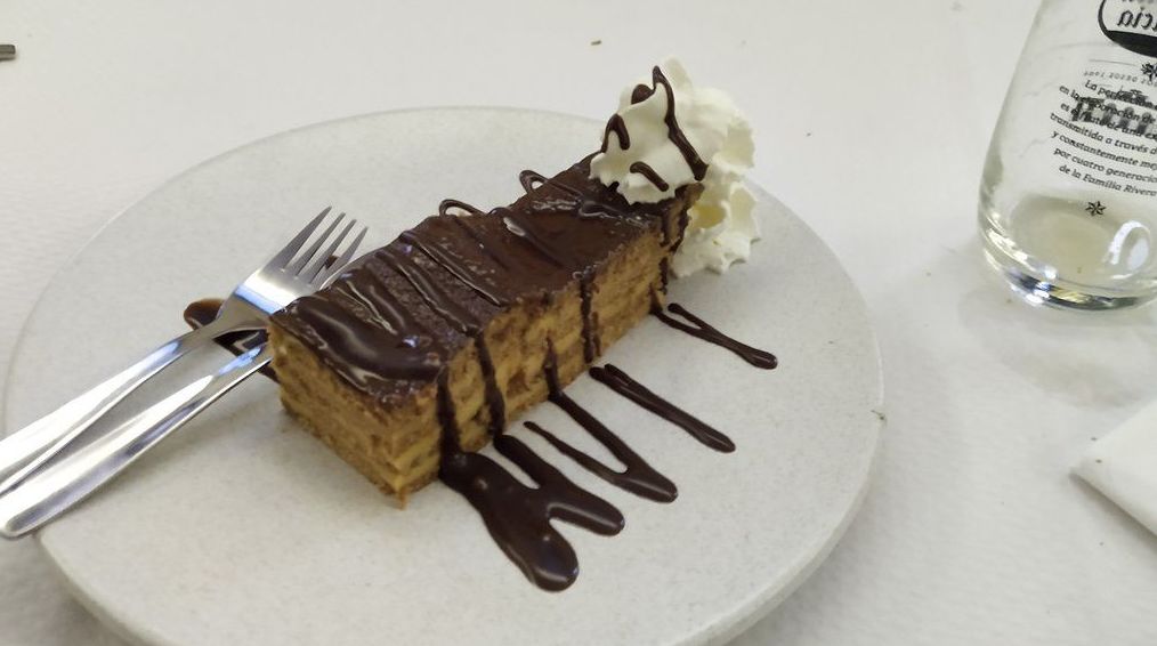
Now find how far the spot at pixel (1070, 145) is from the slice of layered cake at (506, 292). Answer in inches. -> About 6.3 in.
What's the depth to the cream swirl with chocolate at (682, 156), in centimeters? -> Its depth is about 33.0 cm.
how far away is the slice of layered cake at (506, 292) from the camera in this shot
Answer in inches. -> 12.0 in.
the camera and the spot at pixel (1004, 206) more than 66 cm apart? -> no
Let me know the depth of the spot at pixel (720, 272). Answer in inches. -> The depth is 13.9 in.
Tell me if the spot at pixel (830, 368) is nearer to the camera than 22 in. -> yes
